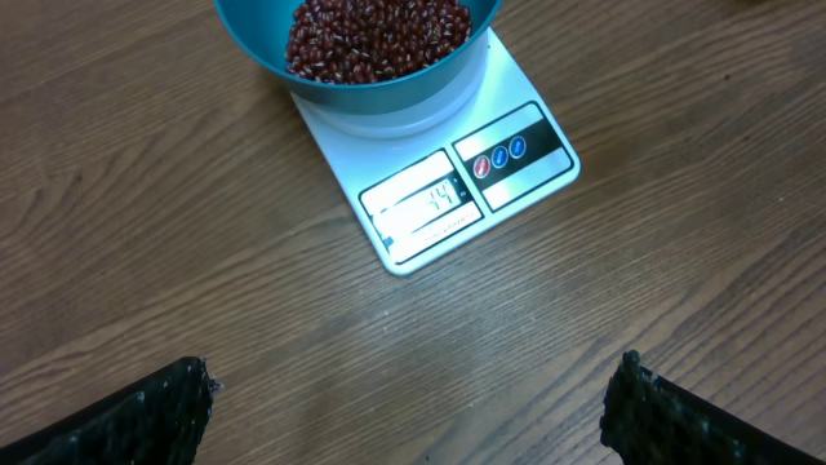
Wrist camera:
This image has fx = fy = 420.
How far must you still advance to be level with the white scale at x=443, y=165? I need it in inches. 8.1 in
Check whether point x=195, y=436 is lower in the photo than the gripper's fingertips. yes
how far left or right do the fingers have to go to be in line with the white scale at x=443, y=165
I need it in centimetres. right 2.0 cm
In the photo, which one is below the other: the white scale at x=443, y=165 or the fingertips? the fingertips
